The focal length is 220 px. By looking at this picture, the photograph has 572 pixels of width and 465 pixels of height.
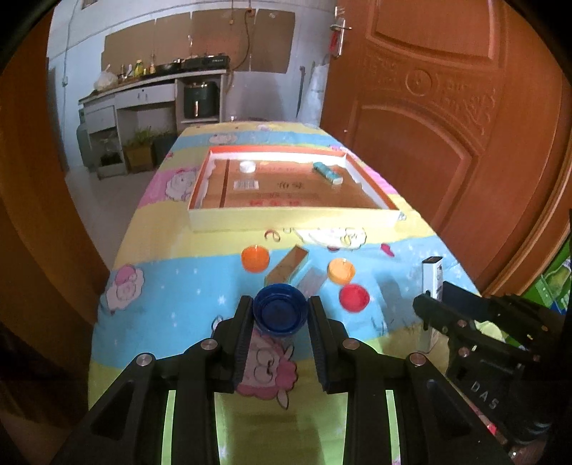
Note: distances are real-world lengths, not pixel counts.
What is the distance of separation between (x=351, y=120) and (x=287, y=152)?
0.463 meters

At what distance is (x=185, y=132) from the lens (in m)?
0.623

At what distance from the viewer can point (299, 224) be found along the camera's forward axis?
0.944 feet

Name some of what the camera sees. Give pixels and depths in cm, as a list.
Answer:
- kitchen counter (153, 89): 103.0 cm
- shallow cardboard tray (292, 219): 28.0 cm
- red cap (354, 297): 21.6 cm
- white cap (246, 166): 39.2 cm
- carved wooden door (447, 124): 41.0 cm
- dark blue bottle cap (280, 313): 11.7 cm

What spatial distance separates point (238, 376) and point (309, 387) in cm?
11.8

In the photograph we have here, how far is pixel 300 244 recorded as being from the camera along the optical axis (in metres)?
0.272

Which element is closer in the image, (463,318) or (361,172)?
(463,318)

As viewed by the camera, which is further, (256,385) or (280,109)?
(280,109)

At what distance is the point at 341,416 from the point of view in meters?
0.135

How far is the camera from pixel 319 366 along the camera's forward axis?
0.074 m

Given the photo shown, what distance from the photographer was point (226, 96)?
4.551ft

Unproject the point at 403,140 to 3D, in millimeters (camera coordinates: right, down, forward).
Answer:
(379, -330, 563)

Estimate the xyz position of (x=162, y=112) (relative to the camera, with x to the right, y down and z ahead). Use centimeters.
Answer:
(-99.5, -109.4, 139.1)

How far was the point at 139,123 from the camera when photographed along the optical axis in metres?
1.389

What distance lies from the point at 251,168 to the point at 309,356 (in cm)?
33.5

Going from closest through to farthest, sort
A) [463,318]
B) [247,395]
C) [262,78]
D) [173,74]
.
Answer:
1. [463,318]
2. [247,395]
3. [173,74]
4. [262,78]

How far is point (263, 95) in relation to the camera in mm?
1660

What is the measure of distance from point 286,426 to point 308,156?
0.466 m
